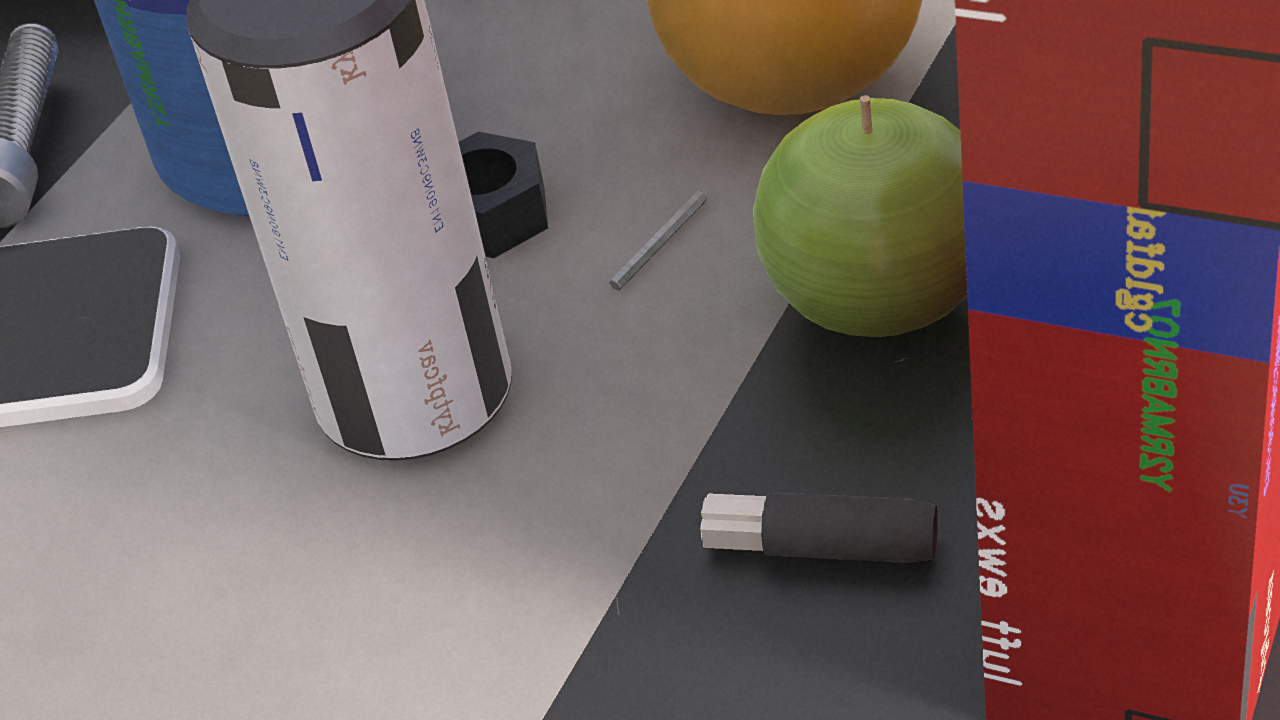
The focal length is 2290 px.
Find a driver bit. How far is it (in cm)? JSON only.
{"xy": [658, 240], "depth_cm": 63.3}
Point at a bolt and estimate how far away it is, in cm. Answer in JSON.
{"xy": [22, 114], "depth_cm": 69.2}
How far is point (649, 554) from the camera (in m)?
0.556
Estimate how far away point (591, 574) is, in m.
0.553
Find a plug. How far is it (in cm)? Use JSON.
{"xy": [822, 526], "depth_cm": 53.8}
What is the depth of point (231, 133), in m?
0.522
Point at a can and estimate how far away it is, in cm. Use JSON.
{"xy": [360, 214], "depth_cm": 52.7}
